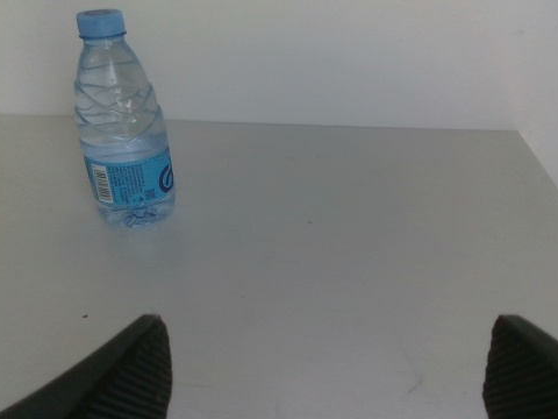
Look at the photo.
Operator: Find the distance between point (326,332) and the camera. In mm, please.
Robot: The depth of point (326,332) is 327 mm.
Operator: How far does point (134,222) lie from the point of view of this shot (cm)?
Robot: The distance from the camera to point (134,222) is 43.2 cm.
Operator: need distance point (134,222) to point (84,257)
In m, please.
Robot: The straight-line distance between point (134,222) and point (84,257) is 0.049 m.
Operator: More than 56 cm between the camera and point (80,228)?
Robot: No.
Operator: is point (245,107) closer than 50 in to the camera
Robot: Yes.
